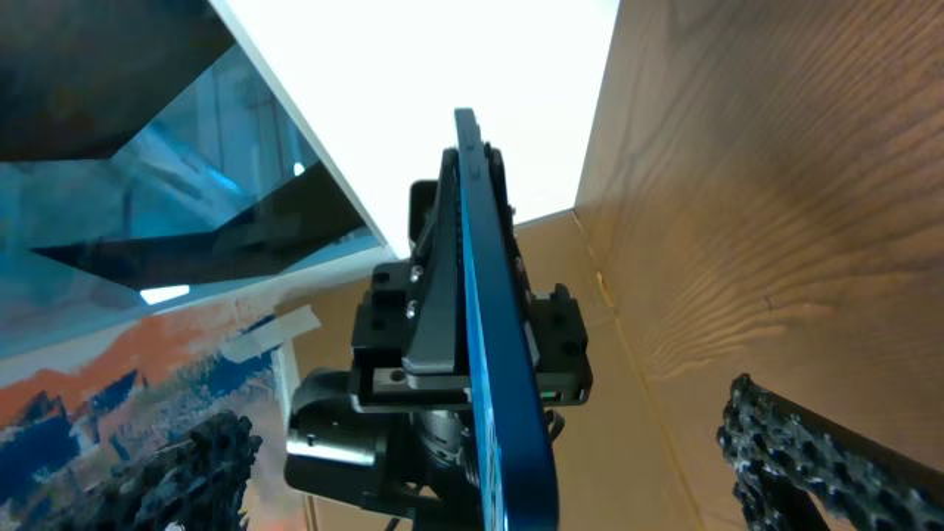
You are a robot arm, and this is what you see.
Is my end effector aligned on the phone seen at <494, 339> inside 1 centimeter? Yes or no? No
